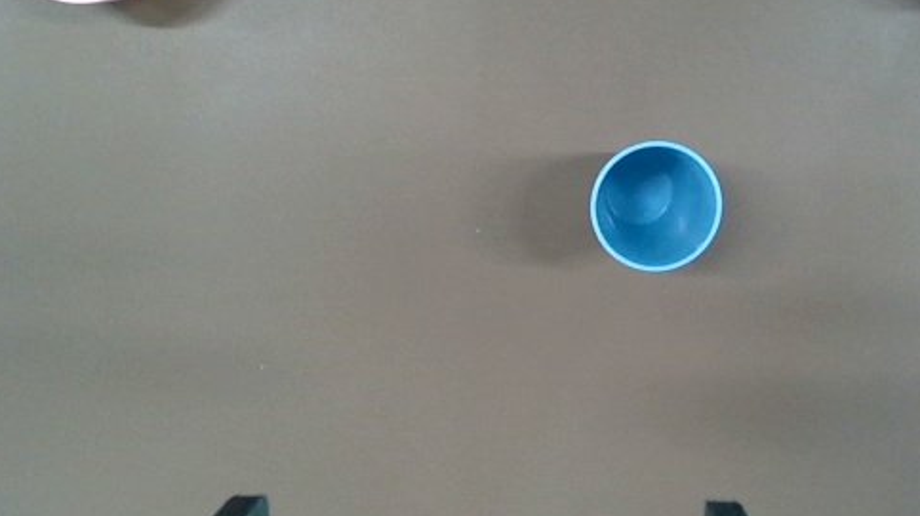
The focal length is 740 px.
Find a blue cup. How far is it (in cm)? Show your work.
Pixel: (658, 198)
Opposite edges: (656, 141), (656, 271)
Span in the image = 271 − 141 = 130 px
Physical span ≈ 8.7 cm
Depth = focal length × physical span ÷ span in the image = 740 × 8.7 ÷ 130 = 49.5 cm
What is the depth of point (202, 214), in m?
0.559
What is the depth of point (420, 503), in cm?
59.5
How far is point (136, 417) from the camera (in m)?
0.590
